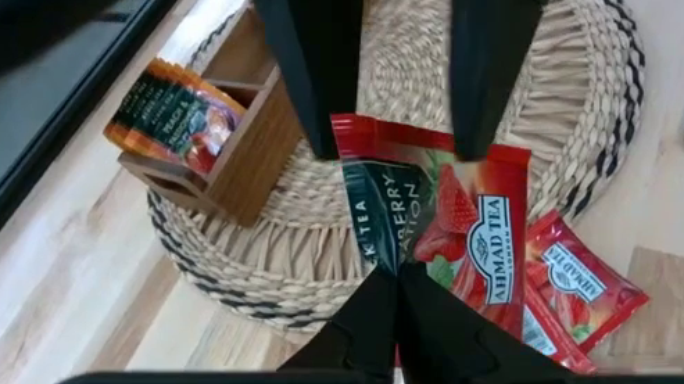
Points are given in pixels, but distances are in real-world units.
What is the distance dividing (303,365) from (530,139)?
24.9 centimetres

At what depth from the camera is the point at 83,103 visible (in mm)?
465

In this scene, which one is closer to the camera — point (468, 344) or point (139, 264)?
point (468, 344)

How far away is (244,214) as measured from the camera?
30.6 centimetres

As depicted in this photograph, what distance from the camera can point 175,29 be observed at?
49.6cm

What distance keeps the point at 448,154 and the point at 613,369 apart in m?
0.154

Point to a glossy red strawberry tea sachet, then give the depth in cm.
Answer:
[444, 226], 11.6 cm

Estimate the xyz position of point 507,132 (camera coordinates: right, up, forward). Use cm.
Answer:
(10.4, 3.7, 28.0)

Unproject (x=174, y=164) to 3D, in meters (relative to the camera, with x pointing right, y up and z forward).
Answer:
(-0.102, 0.017, 0.278)

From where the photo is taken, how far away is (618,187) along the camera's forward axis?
9.44 inches

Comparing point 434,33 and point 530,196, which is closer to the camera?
point 530,196

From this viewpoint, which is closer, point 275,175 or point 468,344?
point 468,344

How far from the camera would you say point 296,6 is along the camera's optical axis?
0.360 ft

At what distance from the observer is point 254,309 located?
11.01 inches

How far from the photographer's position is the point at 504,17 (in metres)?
0.085

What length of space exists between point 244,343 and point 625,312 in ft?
0.681

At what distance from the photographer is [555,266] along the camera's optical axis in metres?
0.219

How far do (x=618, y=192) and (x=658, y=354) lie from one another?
0.282ft

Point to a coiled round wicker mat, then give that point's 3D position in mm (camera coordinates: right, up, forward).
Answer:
[562,68], at (143, 80, 288)
